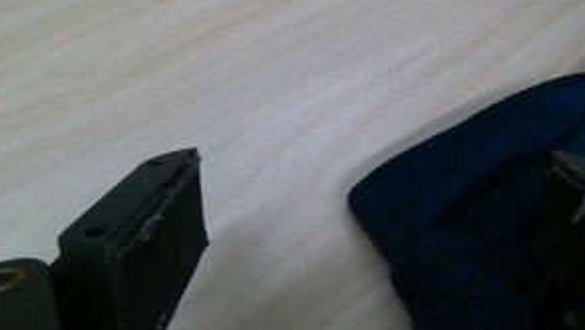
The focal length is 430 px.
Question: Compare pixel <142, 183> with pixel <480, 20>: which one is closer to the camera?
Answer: pixel <142, 183>

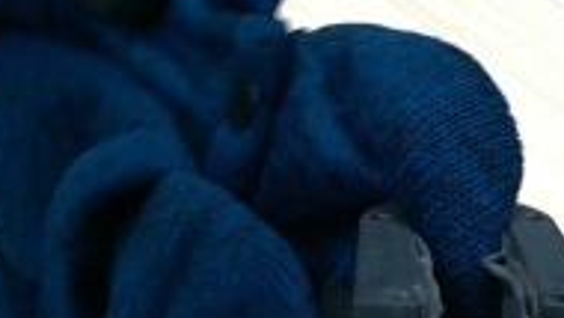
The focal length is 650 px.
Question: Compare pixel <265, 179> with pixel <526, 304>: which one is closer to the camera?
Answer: pixel <526, 304>

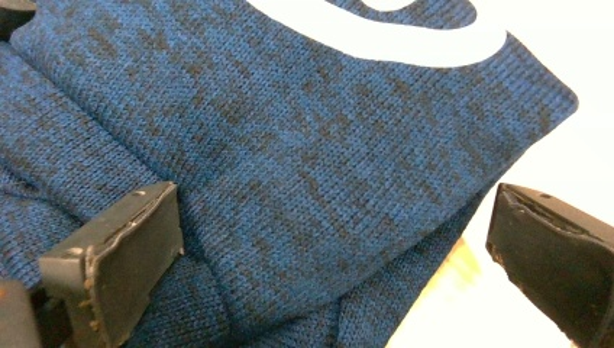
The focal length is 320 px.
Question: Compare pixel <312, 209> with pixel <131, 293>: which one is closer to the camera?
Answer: pixel <131, 293>

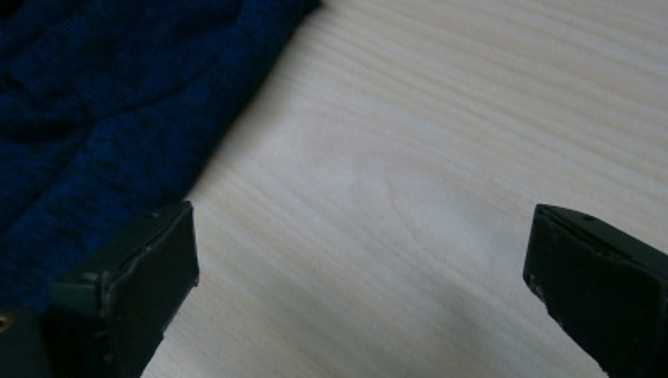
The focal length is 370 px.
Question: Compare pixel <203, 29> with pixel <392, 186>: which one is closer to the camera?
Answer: pixel <392, 186>

